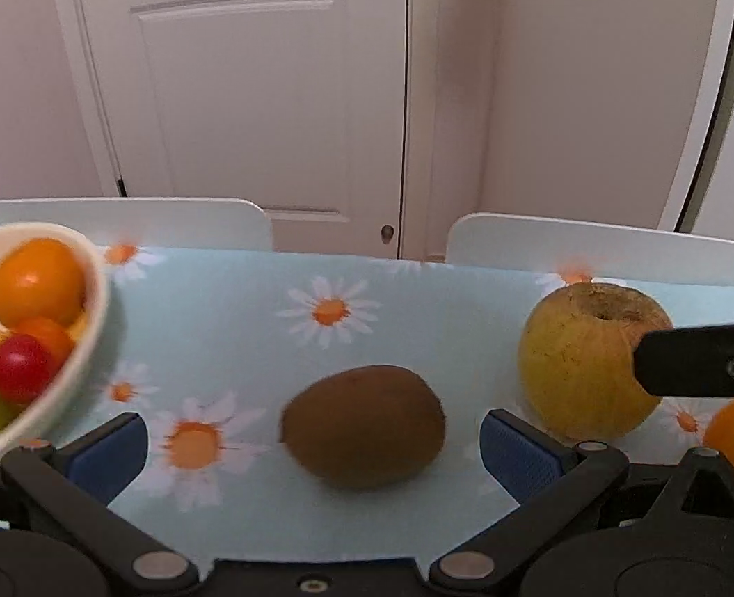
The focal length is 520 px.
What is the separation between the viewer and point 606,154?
0.462 metres

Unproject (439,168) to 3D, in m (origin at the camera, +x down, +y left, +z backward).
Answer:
(-0.308, -0.175, -1.198)

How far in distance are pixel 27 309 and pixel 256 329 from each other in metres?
0.122

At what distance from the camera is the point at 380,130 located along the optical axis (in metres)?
1.140

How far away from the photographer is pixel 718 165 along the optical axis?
315 mm

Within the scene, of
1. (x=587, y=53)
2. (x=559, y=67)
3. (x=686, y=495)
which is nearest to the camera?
(x=686, y=495)

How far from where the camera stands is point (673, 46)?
0.305 metres

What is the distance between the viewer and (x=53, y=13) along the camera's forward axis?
914 millimetres

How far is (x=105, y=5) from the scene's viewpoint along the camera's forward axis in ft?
3.075

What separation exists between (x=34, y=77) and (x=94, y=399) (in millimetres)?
1062

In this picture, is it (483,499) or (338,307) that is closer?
(483,499)

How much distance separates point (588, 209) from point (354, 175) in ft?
2.570

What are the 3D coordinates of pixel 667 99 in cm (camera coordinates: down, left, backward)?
(-14.9, -23.3, -32.6)

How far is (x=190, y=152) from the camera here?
3.946 ft

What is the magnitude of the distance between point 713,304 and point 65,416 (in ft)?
1.243

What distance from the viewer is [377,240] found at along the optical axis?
1.357 metres

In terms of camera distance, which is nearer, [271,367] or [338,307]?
[271,367]

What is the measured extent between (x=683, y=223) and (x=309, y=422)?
345 mm

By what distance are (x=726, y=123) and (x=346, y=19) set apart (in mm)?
864

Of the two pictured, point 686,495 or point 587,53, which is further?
point 587,53

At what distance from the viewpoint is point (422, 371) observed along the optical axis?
246mm

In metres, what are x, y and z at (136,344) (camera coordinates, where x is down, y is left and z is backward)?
(0.025, 0.121, -0.253)

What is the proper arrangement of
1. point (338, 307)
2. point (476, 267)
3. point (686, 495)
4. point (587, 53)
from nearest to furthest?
point (686, 495), point (338, 307), point (476, 267), point (587, 53)
